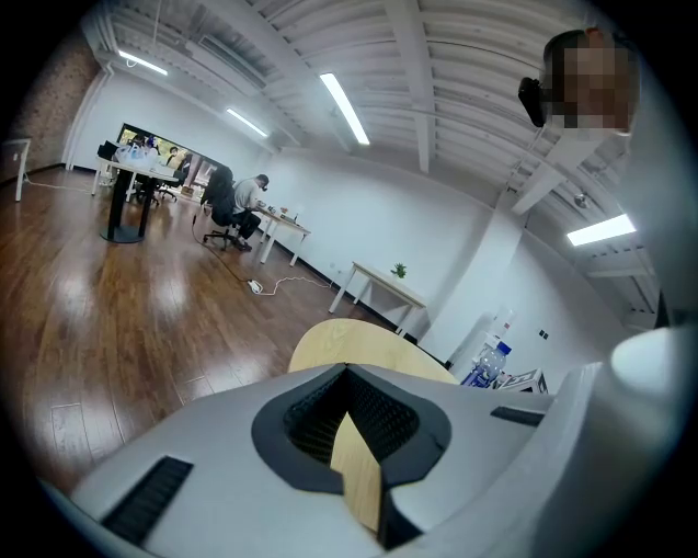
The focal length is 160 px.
Relative to the camera, the spot at pixel [272, 295] sits at a depth of 1.64 meters.
From the viewpoint of this photo, the spot at pixel [387, 312] is 2.61 meters away.
Relative to the camera, the spot at pixel [262, 237] sits at a depth of 3.11 meters.
From where the picture was taken, the spot at pixel [295, 276] is about 2.44 meters away.
Of the spot at pixel [390, 158] and the spot at pixel [301, 252], the camera is farther from the spot at pixel [301, 252].
